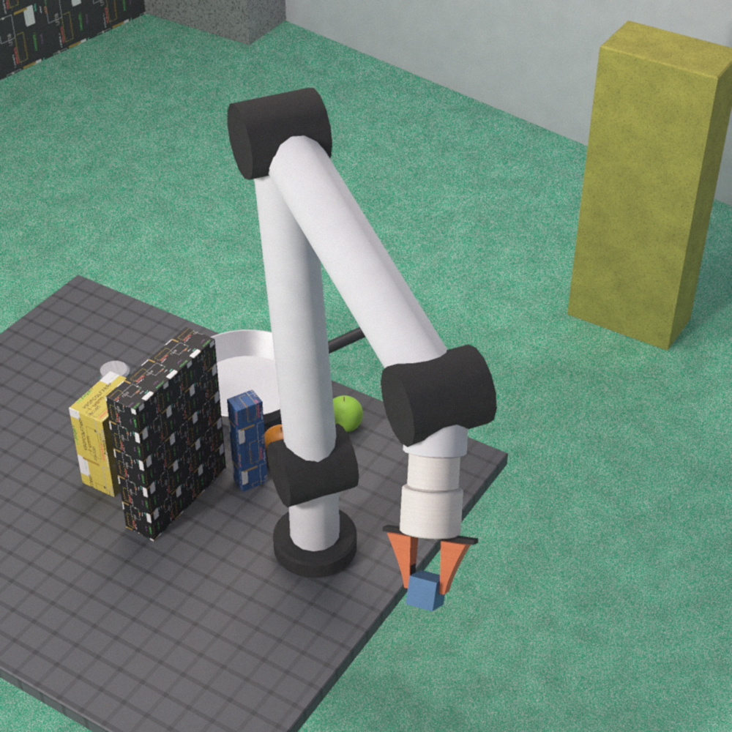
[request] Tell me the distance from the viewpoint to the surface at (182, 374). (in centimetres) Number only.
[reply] 212
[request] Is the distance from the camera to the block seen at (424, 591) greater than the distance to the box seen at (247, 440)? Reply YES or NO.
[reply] NO.
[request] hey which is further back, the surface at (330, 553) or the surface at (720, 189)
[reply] surface at (720, 189)
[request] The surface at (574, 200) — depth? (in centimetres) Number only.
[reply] 427
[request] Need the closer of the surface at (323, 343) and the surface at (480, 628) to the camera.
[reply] surface at (323, 343)
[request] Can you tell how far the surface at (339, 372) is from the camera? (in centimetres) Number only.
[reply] 365
